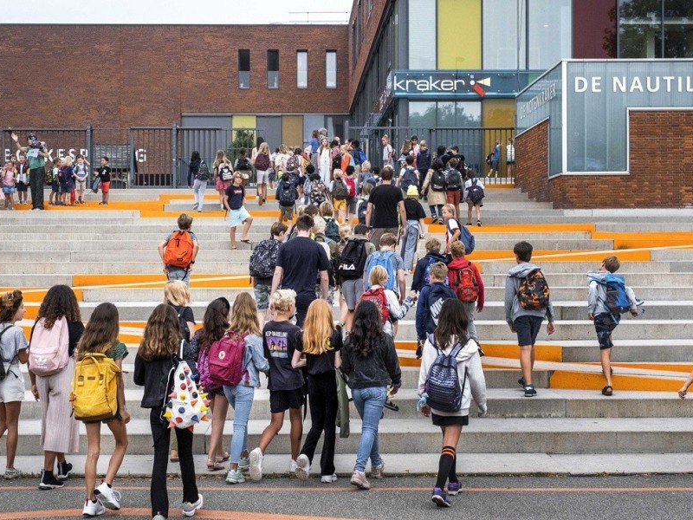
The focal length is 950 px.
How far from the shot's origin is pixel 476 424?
10150 mm

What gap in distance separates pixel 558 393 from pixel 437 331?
3607 millimetres

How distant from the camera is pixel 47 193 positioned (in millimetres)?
28106

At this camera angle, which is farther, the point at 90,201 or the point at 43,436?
the point at 90,201

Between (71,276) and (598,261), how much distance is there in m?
8.93

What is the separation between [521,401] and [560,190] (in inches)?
462

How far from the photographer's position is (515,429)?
983 cm

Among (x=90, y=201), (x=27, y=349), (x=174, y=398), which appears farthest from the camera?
(x=90, y=201)

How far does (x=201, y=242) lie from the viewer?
18509 mm

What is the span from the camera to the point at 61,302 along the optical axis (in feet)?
27.5

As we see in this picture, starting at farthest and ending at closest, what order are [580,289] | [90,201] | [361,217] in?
[90,201]
[361,217]
[580,289]

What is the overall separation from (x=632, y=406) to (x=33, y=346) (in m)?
6.32

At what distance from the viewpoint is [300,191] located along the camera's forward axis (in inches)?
842

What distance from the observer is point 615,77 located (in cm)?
2090

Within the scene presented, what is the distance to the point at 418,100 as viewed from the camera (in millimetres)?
31062

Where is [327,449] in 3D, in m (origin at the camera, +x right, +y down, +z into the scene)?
(-0.18, 1.72, 8.67)

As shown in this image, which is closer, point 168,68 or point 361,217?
point 361,217

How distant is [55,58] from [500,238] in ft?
136

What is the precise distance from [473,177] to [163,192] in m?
10.3

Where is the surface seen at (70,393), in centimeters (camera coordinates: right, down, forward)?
(-221, 107, 768)

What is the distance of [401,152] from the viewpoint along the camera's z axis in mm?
27080

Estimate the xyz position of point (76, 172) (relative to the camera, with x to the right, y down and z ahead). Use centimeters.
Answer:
(-688, -222, 2447)

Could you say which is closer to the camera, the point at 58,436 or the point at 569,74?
the point at 58,436
